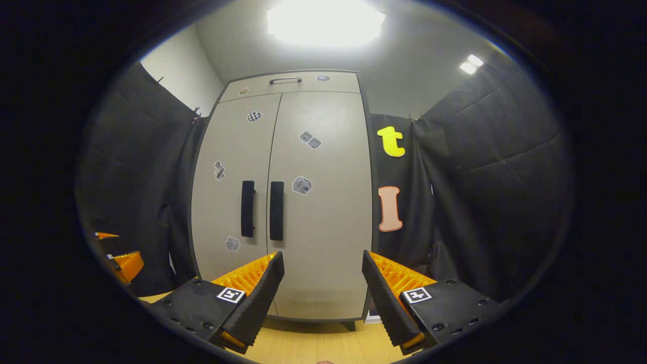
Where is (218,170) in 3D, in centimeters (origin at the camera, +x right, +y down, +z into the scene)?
(-29.1, -4.9, 37.4)

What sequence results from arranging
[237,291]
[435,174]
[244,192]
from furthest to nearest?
[435,174]
[244,192]
[237,291]

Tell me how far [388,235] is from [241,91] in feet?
3.735

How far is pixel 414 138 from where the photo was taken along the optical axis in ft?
3.386

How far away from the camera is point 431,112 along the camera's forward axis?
2.815ft

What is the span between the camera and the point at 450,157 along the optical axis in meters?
0.748

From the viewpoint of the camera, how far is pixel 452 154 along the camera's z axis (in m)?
0.726

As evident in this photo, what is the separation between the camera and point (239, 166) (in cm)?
37.6

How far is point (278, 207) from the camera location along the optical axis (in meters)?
0.337

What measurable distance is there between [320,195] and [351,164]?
0.370 ft

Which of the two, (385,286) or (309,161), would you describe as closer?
(385,286)

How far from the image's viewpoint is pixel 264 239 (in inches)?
13.52

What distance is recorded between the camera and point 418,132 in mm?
1003

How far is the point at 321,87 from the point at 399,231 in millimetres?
986

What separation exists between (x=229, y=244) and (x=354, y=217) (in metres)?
0.326

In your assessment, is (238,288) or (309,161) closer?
(238,288)

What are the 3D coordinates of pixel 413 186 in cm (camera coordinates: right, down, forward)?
(58.8, 0.3, 96.3)
